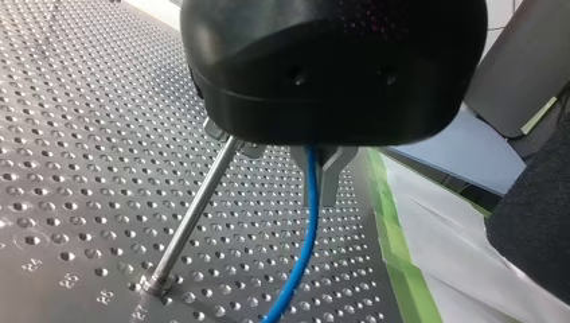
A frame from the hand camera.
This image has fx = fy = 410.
what depth is the spot at [187, 85] at
Answer: 565 mm
What depth would a depth sensor at the camera report for the spot at [139, 292]?
Answer: 231 mm
Estimate the camera's range to the spot at [16, 160].
Answer: 269 mm
Would you say the spot at [71, 189] sits under 360 mm away from the camera?
Answer: Yes
How far is the spot at [16, 160] away from the spot at [465, 226]?
Answer: 696 mm
From the camera, how far is the spot at [465, 226]?
Answer: 743 mm
